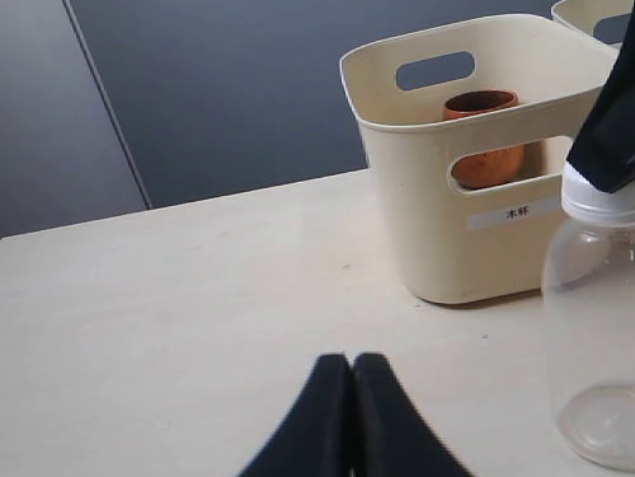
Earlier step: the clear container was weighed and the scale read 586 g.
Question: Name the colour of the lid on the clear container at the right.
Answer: The lid is white.

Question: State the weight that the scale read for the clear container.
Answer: 586 g

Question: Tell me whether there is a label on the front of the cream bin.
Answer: Yes, there is a label on the front of the bin.

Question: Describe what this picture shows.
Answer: A gripper's dark fingers reach over a pale tabletop that holds a clear container with a lid and a bin with a reddish-brown object inside, with part of another bin behind.

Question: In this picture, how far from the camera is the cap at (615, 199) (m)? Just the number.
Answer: 0.264

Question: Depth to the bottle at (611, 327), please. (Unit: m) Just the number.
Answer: 0.291

